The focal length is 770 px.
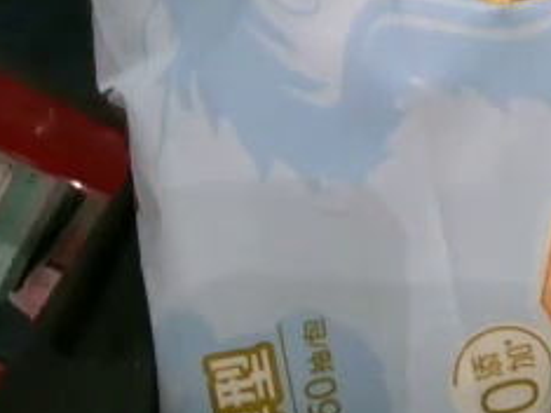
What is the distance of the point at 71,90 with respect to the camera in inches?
14.87

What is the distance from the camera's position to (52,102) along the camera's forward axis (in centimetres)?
37.6

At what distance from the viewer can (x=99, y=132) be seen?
37.6 cm

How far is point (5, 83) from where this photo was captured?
1.241ft
